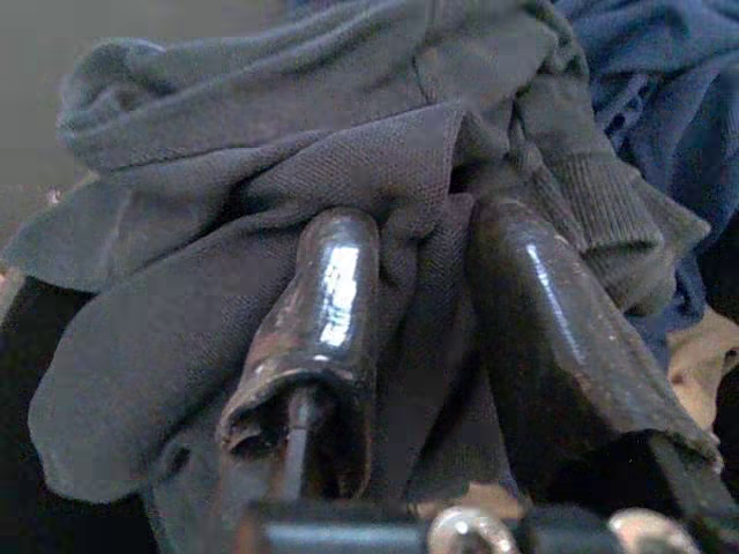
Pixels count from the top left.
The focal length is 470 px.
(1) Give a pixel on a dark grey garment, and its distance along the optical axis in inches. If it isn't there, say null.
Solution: column 232, row 312, 4 in
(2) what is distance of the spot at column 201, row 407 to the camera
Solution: ~4 in.
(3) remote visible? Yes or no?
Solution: No.
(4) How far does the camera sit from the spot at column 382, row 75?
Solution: ~4 in.
